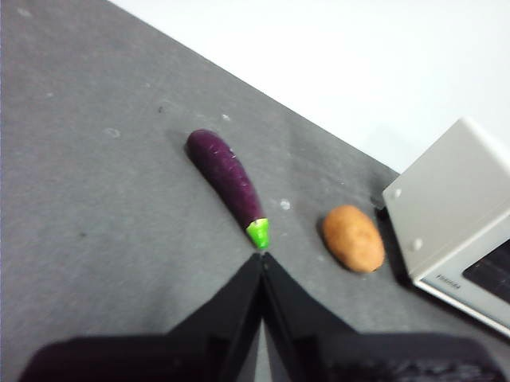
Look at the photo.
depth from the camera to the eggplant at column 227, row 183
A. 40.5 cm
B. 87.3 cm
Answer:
A
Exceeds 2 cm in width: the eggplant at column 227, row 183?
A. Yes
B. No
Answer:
A
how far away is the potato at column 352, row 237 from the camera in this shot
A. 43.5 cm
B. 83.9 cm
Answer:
A
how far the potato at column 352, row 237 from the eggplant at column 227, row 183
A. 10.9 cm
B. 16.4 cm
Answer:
B
